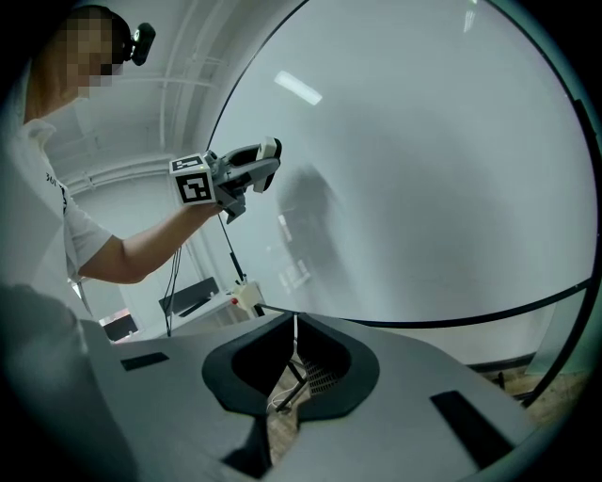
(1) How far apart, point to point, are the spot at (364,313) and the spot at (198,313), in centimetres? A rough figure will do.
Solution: ~165 centimetres
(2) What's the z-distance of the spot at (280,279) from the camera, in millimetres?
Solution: ~490 millimetres
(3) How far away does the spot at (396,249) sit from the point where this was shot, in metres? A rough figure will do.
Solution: ~0.23 metres
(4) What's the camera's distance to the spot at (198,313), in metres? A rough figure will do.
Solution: ~1.23 metres
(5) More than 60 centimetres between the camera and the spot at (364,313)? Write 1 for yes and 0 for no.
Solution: 0
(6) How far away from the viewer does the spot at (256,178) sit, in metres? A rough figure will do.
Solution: ~0.24 metres
